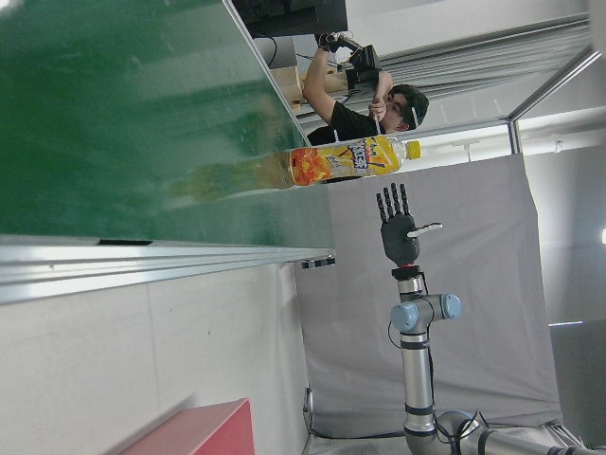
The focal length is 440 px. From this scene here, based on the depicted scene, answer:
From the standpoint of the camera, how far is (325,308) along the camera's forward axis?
1.744 metres

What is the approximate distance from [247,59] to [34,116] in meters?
0.394

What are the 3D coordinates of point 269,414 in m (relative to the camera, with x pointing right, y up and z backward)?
(-0.090, -0.489, -1.138)

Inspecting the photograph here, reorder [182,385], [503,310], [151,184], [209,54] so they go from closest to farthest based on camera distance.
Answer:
1. [151,184]
2. [209,54]
3. [182,385]
4. [503,310]

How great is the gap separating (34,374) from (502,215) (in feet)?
5.340

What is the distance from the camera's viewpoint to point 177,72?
0.290 metres

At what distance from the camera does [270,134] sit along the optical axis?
0.607 meters

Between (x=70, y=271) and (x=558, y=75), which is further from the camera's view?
(x=558, y=75)

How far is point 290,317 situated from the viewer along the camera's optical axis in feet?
5.163

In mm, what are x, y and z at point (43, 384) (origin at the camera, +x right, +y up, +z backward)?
(-243, -147, -405)

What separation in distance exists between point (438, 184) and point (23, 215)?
1.693 meters

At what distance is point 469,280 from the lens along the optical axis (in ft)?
5.485

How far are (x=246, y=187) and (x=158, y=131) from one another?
0.624 ft

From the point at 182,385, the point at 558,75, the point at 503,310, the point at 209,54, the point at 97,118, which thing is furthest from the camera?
the point at 503,310

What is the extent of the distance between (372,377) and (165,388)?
1224mm

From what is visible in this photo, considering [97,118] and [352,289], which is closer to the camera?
[97,118]

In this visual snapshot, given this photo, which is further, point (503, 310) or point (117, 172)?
point (503, 310)

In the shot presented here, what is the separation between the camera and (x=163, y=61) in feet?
0.884

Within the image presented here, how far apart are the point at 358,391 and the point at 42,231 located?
5.612ft

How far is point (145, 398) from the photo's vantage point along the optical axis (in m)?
0.575

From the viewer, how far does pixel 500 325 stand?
5.388ft

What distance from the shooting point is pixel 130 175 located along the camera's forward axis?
212 millimetres

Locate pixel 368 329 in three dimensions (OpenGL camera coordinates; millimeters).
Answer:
(254, -401, -1712)
